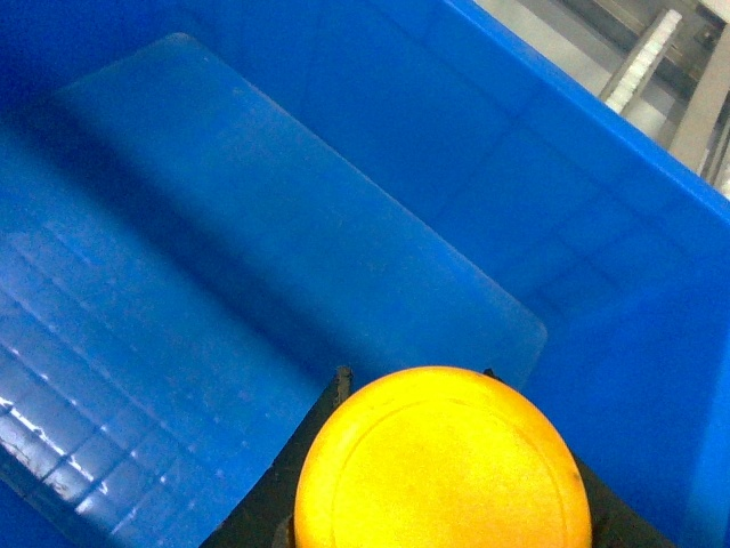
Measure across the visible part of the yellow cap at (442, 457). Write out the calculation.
Actual span: about 4.0 cm
Endpoints: (306, 457), (573, 457)
Span in pixels = 573 - 306 = 267 px
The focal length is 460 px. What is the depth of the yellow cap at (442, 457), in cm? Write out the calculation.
Depth = focal length * actual span / span in pixels = 460 * 4.0 / 267 = 6.9 cm
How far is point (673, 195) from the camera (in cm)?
23.5
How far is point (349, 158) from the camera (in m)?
0.366
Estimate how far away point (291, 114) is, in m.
0.370
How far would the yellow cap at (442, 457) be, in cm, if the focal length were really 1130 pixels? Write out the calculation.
Depth = focal length * actual span / span in pixels = 1130 * 4.0 / 267 = 16.9 cm
